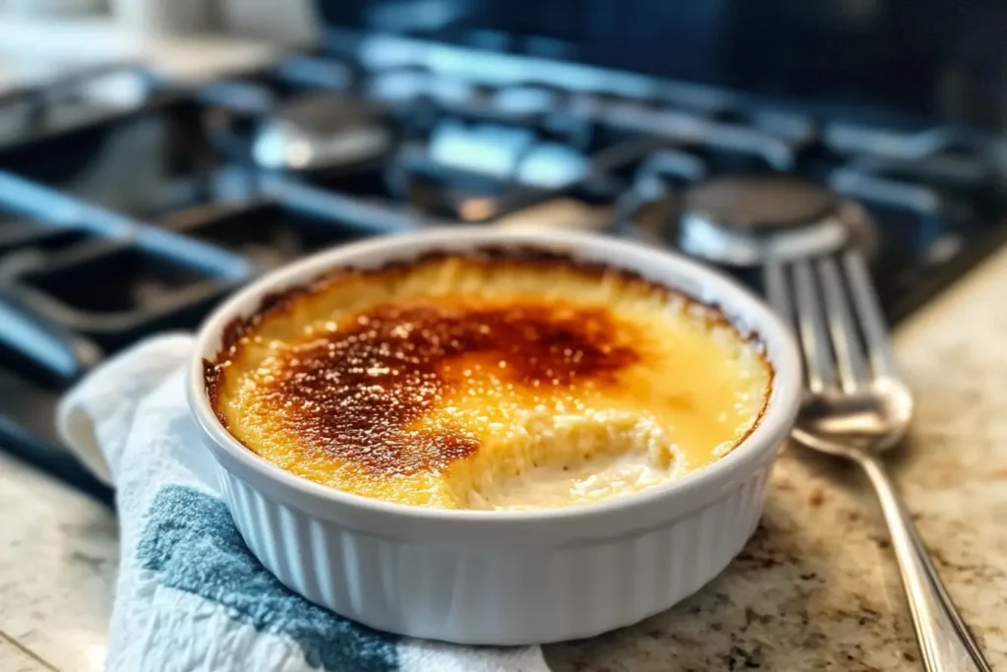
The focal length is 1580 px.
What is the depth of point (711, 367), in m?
0.38
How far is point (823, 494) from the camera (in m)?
0.37
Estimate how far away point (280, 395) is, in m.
0.37
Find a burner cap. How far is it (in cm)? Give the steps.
Pixel: (765, 219)
Opposite edges: (681, 219), (868, 219)
Apparent size = 868 - 681 = 187 px
True size: about 5.8 cm
Depth = focal length * true size / apparent size = 1580 * 5.8 / 187 = 49.0 cm
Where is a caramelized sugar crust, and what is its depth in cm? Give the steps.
Pixel: (489, 380)
Opposite edges: (207, 376), (770, 380)
Apparent size = sqrt((770 - 207)^2 + (380 - 376)^2) = 563 px
True size: about 13.3 cm
Depth = focal length * true size / apparent size = 1580 * 13.3 / 563 = 37.3 cm
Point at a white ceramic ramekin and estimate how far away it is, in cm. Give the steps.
Pixel: (502, 545)
Opposite edges: (235, 515), (768, 474)
Apparent size = sqrt((768 - 235)^2 + (515 - 474)^2) = 535 px
True size: about 10.9 cm
Depth = focal length * true size / apparent size = 1580 * 10.9 / 535 = 32.2 cm
